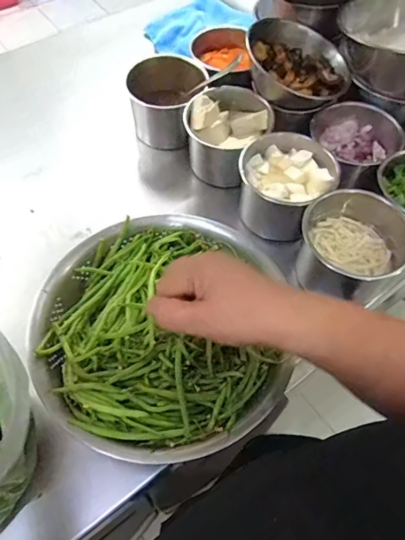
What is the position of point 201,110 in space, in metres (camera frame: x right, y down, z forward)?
(-0.001, -0.215, 0.571)

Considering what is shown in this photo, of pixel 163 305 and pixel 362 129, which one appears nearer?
pixel 163 305

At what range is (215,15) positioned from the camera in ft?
2.596

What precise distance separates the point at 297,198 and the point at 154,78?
12.03 inches

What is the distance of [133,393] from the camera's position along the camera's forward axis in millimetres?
383

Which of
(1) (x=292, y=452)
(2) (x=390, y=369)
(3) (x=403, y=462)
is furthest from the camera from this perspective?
(1) (x=292, y=452)

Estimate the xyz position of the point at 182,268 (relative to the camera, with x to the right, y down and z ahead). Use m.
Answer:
(-0.015, -0.001, 0.335)

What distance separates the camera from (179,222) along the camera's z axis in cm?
48.4

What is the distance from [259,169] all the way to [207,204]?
0.114 m

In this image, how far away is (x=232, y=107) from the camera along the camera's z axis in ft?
1.973

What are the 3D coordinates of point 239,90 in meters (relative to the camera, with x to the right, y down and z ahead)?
(0.051, -0.249, 0.586)

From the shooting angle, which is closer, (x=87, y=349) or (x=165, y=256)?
(x=87, y=349)

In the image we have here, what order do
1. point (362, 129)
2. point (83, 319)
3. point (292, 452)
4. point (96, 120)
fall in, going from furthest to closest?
point (96, 120) → point (362, 129) → point (83, 319) → point (292, 452)

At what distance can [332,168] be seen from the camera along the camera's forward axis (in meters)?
0.535

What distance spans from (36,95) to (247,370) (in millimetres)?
792

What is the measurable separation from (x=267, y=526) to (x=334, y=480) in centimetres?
7.0

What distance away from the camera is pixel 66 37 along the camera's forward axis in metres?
0.853

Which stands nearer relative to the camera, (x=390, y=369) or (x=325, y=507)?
(x=390, y=369)

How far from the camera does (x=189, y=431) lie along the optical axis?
1.228 ft

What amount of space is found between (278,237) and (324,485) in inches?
11.82

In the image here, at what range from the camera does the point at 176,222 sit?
485 millimetres

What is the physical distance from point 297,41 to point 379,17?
0.119 m

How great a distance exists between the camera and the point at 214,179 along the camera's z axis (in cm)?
60.4
